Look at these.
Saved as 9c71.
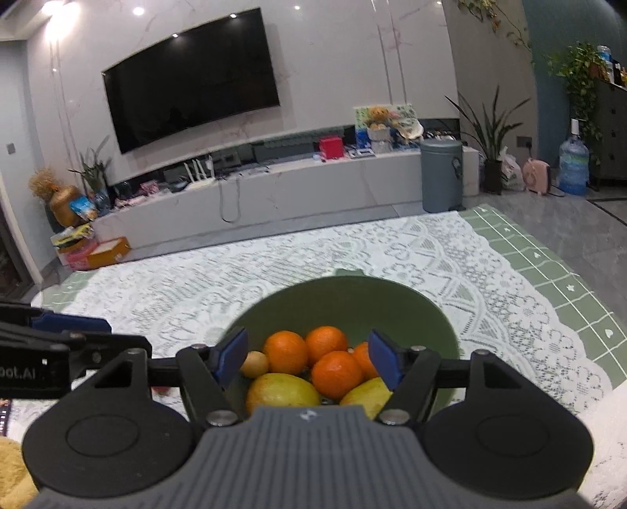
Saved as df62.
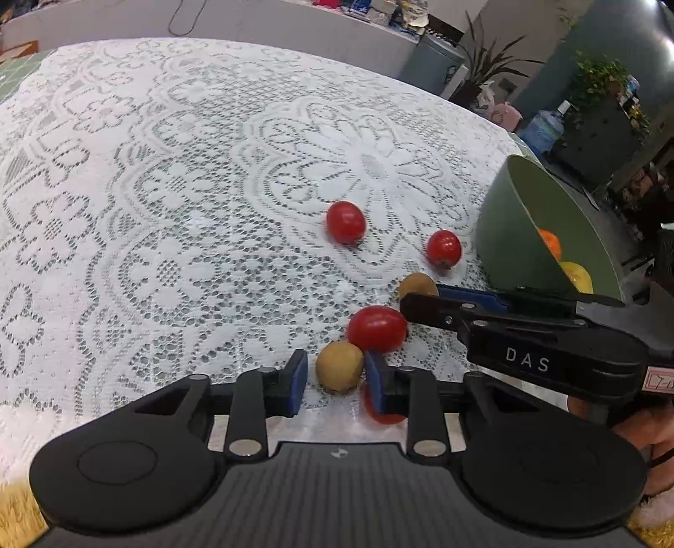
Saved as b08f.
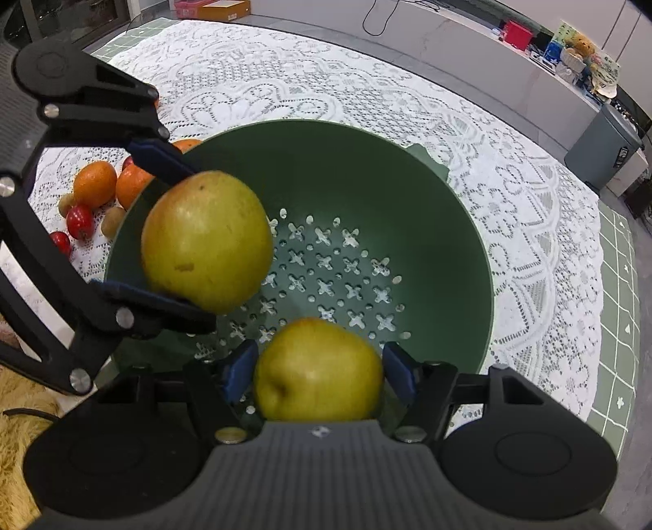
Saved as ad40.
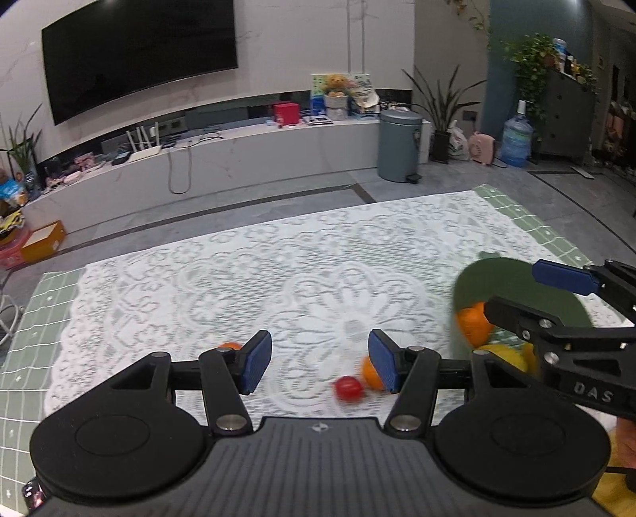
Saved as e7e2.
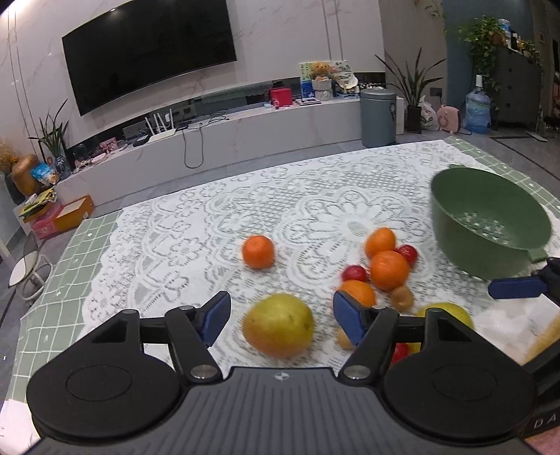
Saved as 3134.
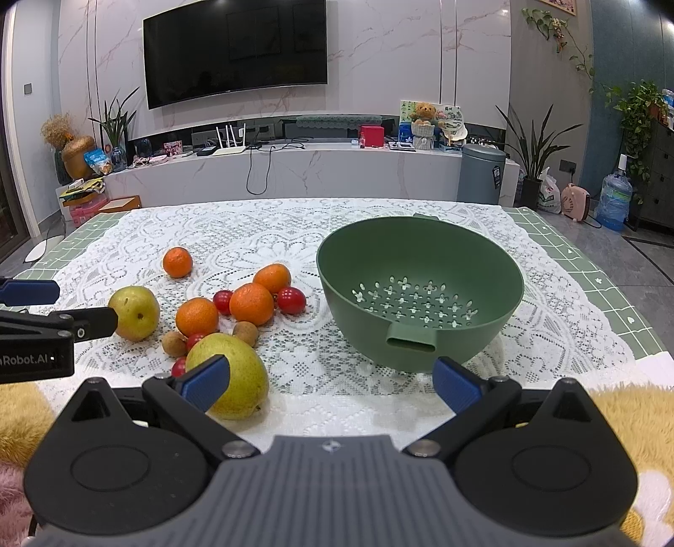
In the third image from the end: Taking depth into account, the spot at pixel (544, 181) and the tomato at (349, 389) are 2.504 m apart.
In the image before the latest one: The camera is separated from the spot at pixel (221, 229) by 0.431 m.
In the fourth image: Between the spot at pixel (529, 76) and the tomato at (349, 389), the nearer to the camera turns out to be the tomato at (349, 389).
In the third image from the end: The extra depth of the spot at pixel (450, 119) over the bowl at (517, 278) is 1.441 m.
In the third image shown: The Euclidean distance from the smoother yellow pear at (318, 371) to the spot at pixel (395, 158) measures 0.134 m.
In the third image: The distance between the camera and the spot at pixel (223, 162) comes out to 0.179 m.
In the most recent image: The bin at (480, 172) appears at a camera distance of 1.445 m.
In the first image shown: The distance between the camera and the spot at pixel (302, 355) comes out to 0.261 m.
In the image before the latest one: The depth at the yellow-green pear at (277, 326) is 0.212 m.
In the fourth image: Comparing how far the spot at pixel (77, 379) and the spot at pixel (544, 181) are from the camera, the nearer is the spot at pixel (77, 379).
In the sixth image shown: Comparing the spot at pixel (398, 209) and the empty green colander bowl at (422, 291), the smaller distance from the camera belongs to the empty green colander bowl at (422, 291).
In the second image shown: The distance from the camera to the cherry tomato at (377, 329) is 0.170 m.
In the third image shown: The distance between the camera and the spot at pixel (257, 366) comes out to 0.125 m.
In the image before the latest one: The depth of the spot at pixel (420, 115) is 1.768 m.
